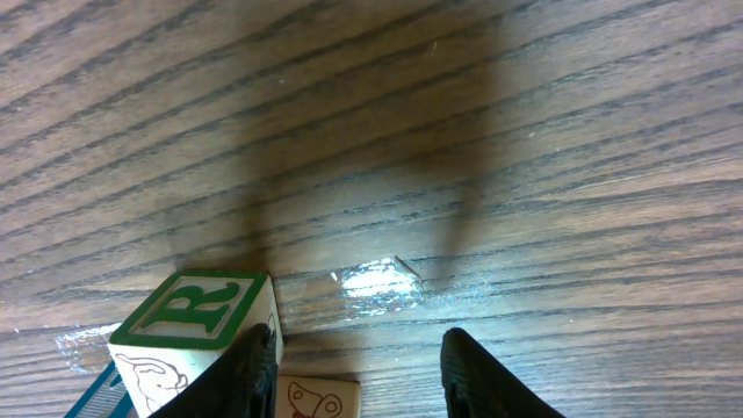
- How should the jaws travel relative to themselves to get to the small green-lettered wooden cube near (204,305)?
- Should be 42 mm left, 8 mm up and 5 mm forward.
